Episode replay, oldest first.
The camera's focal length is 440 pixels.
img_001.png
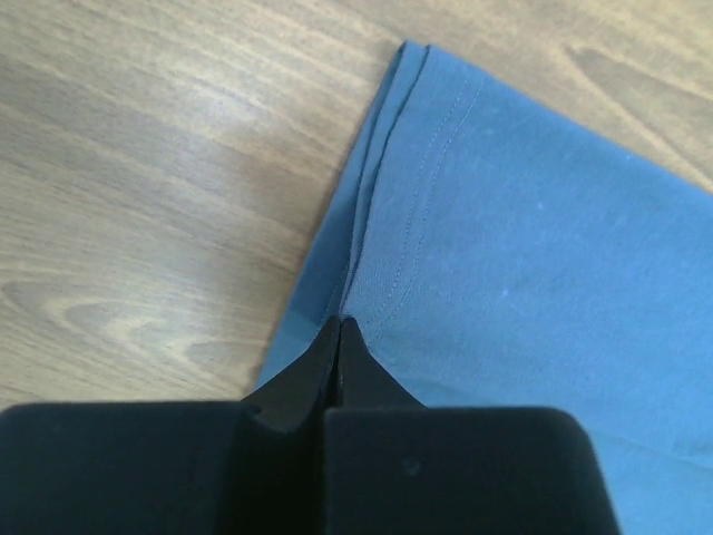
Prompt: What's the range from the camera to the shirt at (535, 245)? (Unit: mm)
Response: about 183mm

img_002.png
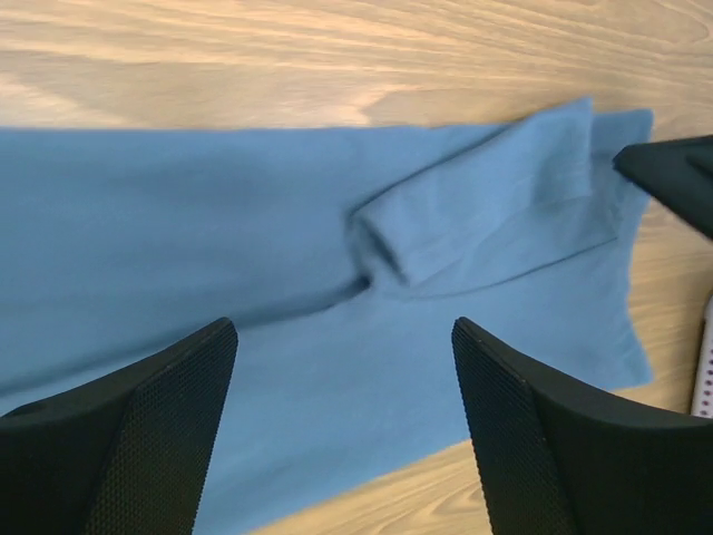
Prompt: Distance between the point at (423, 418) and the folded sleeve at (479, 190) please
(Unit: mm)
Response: about 162mm

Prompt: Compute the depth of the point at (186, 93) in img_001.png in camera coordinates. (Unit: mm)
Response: about 150mm

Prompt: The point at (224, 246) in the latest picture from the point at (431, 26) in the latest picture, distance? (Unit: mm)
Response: about 183mm

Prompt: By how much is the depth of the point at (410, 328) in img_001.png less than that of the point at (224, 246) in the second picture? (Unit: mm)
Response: 42mm

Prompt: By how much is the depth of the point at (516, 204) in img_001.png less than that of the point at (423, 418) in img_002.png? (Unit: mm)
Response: 128mm

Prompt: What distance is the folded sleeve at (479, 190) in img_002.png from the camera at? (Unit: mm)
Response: about 293mm

